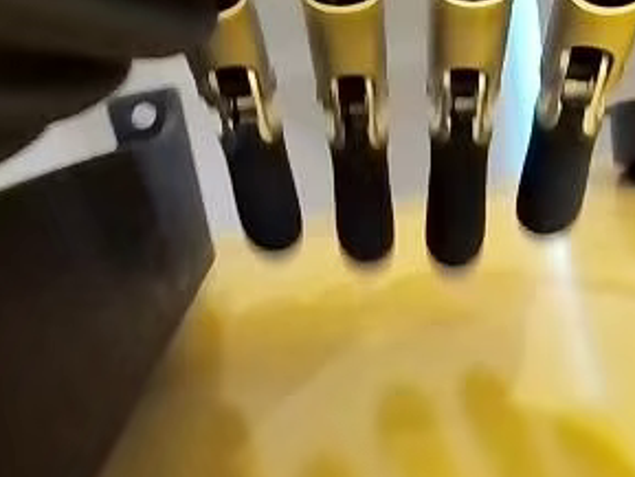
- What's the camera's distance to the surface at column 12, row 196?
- Estimated at 9.8 centimetres.
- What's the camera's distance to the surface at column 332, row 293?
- Estimated at 20.3 centimetres.
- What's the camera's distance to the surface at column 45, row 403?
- Estimated at 10.1 centimetres.
